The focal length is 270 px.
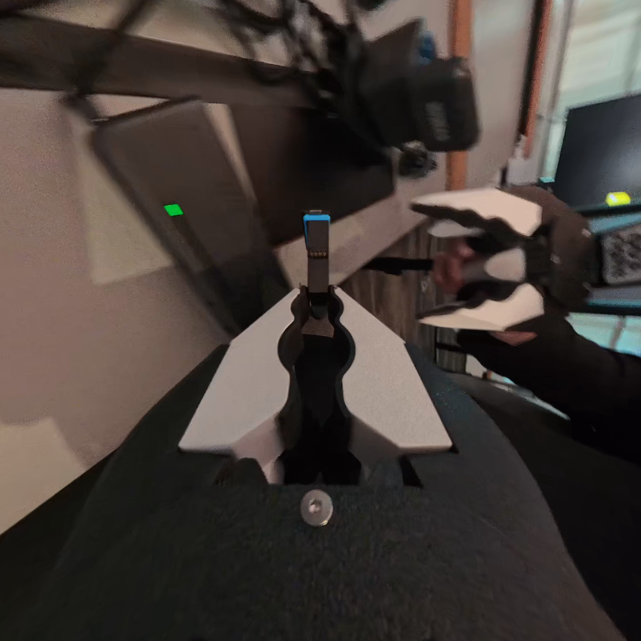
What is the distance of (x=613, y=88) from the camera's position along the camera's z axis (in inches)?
125.94

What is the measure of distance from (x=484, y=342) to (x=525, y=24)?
4.703ft

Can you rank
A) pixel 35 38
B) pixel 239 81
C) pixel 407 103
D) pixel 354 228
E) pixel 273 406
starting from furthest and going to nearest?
pixel 354 228
pixel 407 103
pixel 239 81
pixel 35 38
pixel 273 406

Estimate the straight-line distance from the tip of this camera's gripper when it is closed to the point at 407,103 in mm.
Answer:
182

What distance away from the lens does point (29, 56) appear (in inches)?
4.09

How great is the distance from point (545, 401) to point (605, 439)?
0.064 metres

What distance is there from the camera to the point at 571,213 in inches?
7.99

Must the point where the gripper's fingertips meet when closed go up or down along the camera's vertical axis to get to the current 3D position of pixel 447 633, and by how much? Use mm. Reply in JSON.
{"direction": "down", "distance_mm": 57}

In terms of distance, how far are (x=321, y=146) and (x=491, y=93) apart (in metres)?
0.757

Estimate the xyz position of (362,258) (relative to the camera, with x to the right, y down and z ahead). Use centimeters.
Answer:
(5.2, -7.7, 33.1)

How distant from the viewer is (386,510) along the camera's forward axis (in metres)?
0.049

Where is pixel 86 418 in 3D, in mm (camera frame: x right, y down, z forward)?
(-117, 49, 134)

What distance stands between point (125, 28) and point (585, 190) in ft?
12.698

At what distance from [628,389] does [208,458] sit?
1.441 feet

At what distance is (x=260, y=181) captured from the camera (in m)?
0.196

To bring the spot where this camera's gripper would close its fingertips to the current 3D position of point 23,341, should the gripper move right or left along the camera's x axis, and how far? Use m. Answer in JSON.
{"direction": "left", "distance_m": 0.125}

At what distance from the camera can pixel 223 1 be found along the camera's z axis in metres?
0.148

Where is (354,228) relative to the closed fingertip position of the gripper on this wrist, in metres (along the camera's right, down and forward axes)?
(0.039, -0.091, 0.154)

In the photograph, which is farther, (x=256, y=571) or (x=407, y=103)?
(x=407, y=103)

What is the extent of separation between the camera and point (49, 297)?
11.8cm

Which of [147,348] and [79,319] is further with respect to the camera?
[147,348]

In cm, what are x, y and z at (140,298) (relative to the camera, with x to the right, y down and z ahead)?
(-9.7, -1.2, 14.6)

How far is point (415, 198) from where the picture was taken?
0.439 m

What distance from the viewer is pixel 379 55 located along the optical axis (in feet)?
0.693

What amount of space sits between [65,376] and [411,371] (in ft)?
0.504

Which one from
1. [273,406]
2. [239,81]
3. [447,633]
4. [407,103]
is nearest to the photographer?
[447,633]

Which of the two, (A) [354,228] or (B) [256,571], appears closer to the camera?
(B) [256,571]
